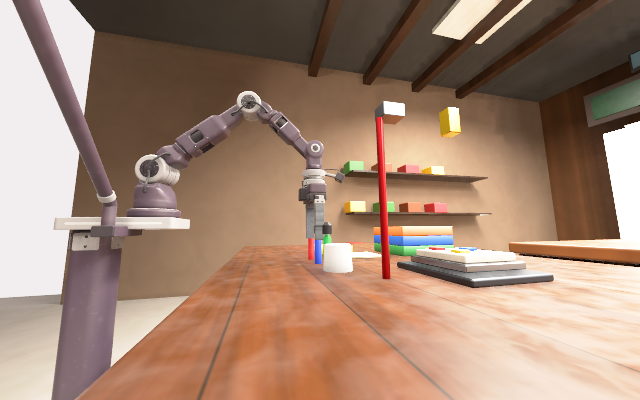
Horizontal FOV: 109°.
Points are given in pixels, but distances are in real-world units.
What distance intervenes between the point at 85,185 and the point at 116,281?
3833mm

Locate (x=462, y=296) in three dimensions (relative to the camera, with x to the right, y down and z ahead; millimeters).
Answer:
(203, 137, 330)

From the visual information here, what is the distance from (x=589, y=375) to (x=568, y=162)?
7346 mm

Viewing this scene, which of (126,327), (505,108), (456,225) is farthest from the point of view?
(505,108)

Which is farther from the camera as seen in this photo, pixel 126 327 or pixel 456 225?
pixel 456 225

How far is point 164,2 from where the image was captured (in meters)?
3.122

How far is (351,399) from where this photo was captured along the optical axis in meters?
0.132

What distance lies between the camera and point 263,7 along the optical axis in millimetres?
3205

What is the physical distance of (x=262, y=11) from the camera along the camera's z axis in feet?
10.707

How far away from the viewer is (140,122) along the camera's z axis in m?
3.542

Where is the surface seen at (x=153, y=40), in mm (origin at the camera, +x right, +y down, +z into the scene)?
(-2684, -2571, 3737)

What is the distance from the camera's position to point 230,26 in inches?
137.74

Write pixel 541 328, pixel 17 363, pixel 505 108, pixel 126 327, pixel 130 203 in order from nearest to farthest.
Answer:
pixel 541 328, pixel 17 363, pixel 126 327, pixel 130 203, pixel 505 108

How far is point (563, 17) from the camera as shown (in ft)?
10.728

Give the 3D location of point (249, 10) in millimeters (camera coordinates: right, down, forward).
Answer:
(-987, -2654, 3247)

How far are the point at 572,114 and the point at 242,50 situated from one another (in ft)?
22.901

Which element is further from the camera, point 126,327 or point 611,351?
point 126,327

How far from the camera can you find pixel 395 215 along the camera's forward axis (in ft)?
14.365

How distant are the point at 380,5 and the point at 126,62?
3898mm

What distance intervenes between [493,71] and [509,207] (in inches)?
110.87

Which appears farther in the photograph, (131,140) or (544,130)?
(544,130)

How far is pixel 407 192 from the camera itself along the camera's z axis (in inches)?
177.29

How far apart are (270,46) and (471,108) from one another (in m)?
4.426
